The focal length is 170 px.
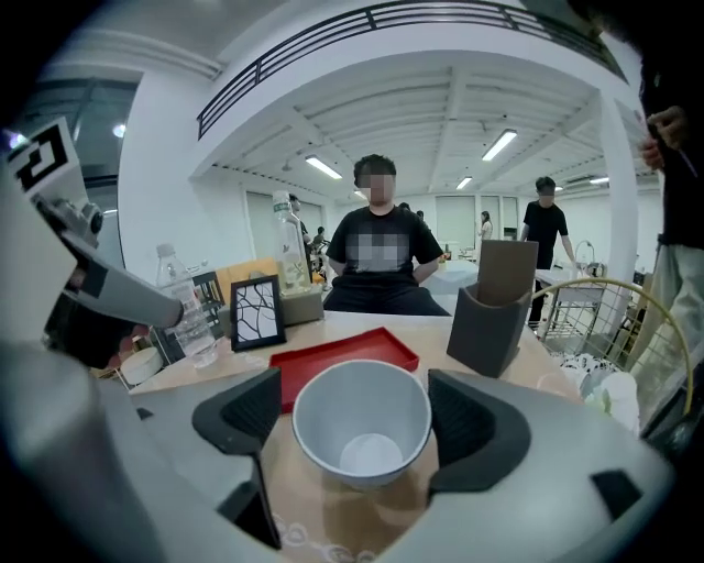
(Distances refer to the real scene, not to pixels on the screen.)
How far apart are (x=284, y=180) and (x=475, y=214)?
226.91 inches

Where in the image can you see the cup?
(360, 428)

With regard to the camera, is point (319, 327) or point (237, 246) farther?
point (237, 246)

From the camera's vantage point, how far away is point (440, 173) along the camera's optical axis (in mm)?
3861

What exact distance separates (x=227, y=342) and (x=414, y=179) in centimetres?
551.4

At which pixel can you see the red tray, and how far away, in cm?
(355,353), 24.4 cm

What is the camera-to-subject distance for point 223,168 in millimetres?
2221

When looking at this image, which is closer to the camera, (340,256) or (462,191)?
(340,256)

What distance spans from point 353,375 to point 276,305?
0.899 ft

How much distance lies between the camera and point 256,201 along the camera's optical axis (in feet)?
10.07

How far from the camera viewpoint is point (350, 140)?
7.594 ft

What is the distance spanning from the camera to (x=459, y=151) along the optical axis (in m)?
2.58

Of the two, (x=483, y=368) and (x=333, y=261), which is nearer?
(x=483, y=368)

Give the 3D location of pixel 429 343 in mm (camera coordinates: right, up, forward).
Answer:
(123, -93, 244)

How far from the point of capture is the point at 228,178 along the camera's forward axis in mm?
2354

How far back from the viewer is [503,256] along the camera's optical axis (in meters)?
0.17

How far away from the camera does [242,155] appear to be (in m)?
2.05

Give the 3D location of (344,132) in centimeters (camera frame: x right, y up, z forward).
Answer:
(-12.0, 240.6, 205.8)

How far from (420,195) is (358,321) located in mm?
5720
